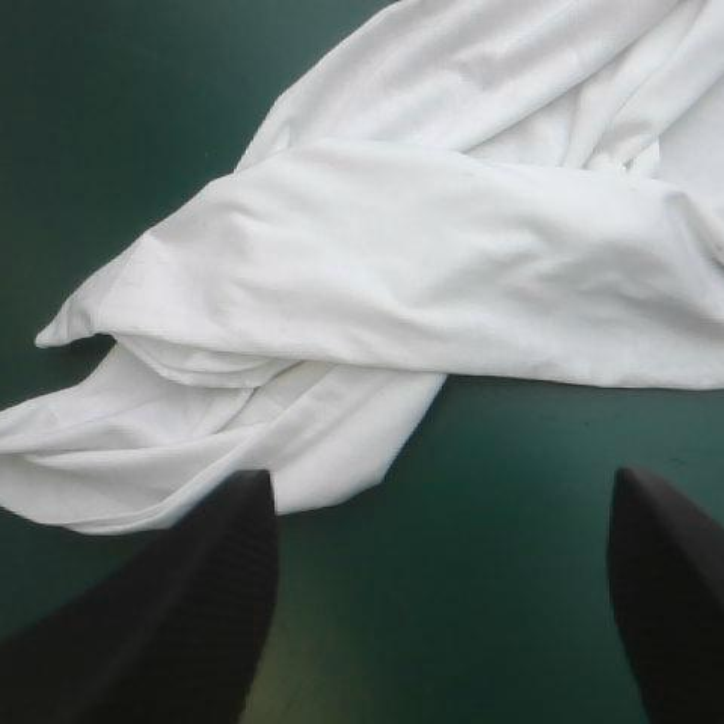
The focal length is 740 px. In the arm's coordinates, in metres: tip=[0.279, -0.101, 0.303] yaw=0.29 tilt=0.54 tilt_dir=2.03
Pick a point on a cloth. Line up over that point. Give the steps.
Cloth: at (585, 192)
Where the gripper would land: (494, 472)
Gap right in the image ≈ 0.048 m
Gap up in the image ≈ 0.128 m
Image right, in the arm's axes = (cos(yaw), sin(yaw)) = (cos(0.29), sin(0.29)) = (0.958, 0.286)
Image up, in the arm's axes = (-sin(yaw), cos(yaw)) = (-0.286, 0.958)
Move = gap right × image right + gap up × image up = 0.048 × (0.958, 0.286) + 0.128 × (-0.286, 0.958) = (0.009, 0.136) m
New position = tip + move = (0.279, -0.101) + (0.009, 0.136) = (0.288, 0.035) m
Distance to move = √(0.009² + 0.136²) = 0.136 m
Lined up before the move (within 0.02 m)? 0.136 ≥ 0.02, so no
